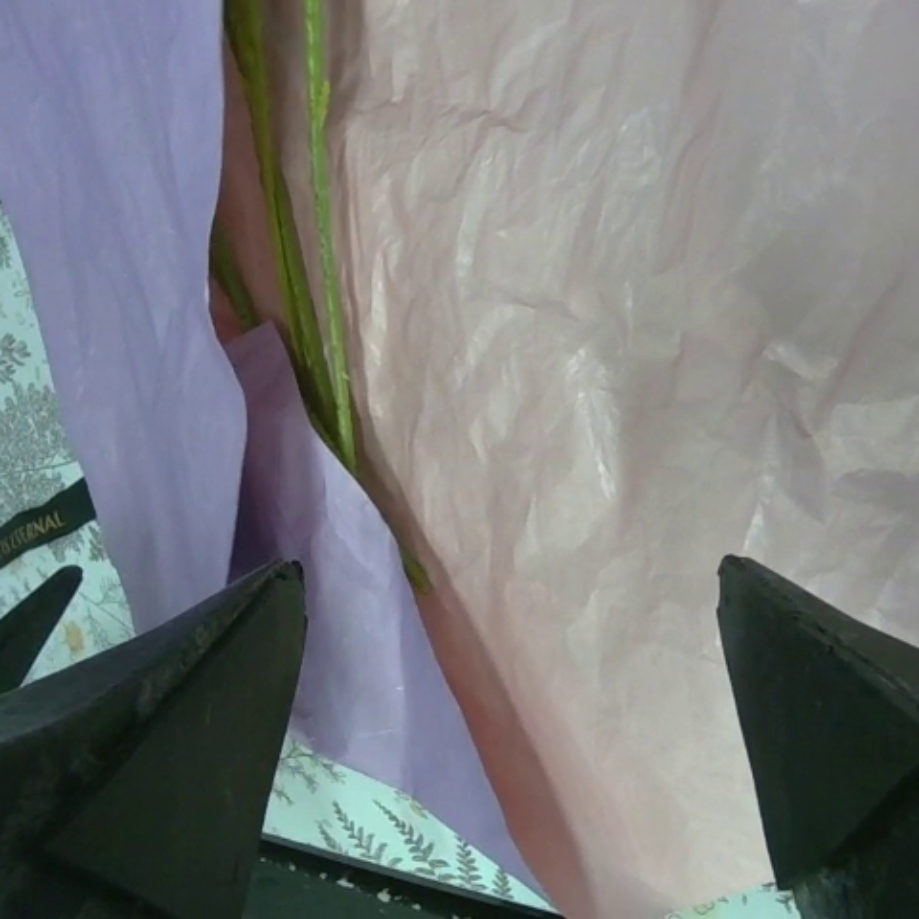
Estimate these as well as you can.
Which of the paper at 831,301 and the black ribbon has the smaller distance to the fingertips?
paper
